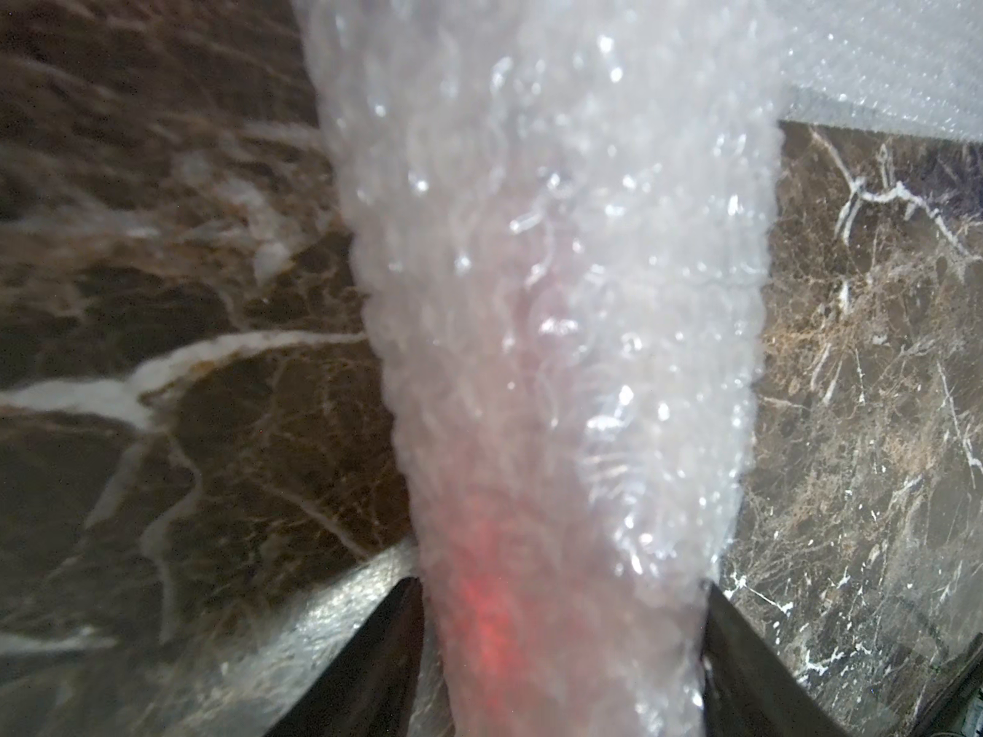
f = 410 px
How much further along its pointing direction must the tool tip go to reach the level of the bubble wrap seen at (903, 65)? 17.2 cm
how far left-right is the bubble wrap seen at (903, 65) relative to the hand right 16.6 cm
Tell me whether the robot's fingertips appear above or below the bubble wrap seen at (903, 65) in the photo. below
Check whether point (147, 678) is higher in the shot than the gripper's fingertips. no
